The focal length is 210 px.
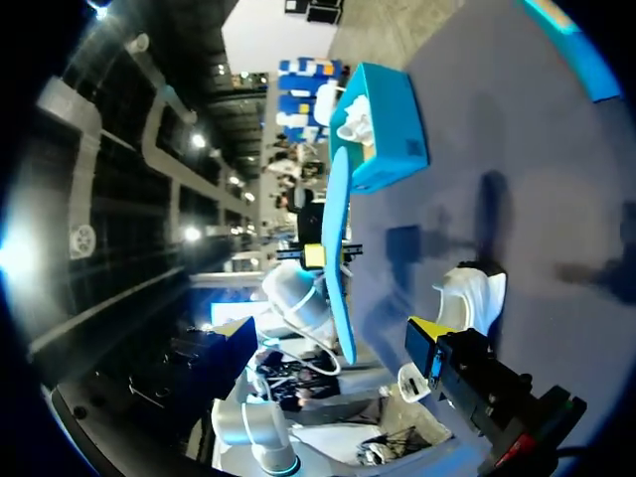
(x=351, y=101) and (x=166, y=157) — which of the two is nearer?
(x=351, y=101)

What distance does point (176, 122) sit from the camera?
3.765m

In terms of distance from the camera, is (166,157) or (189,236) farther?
(189,236)

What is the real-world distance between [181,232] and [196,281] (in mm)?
1487

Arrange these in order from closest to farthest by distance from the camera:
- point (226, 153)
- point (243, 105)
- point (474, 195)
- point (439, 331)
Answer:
point (439, 331) → point (474, 195) → point (243, 105) → point (226, 153)

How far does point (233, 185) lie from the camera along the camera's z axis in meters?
6.191

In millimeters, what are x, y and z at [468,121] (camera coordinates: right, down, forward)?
(258, -231, 281)

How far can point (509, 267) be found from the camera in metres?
0.243

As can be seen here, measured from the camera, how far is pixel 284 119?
12.374ft

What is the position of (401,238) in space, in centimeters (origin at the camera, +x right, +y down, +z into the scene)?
(19.9, -1.5, 57.1)

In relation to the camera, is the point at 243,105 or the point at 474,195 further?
the point at 243,105

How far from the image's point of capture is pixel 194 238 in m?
5.233

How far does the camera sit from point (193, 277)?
5055 mm

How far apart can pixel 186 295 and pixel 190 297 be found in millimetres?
236

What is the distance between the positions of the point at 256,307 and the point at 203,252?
199.39 inches

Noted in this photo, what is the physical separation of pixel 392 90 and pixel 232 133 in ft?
24.298

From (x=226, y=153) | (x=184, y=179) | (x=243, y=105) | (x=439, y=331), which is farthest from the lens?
(x=226, y=153)

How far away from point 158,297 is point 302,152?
206.13 inches

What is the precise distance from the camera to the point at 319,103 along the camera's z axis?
162.3 cm

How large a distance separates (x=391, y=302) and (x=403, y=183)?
373 mm

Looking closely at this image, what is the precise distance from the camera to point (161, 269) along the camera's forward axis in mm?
3882

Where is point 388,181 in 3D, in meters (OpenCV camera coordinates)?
(0.165, -0.185, 0.580)

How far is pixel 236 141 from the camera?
6075mm
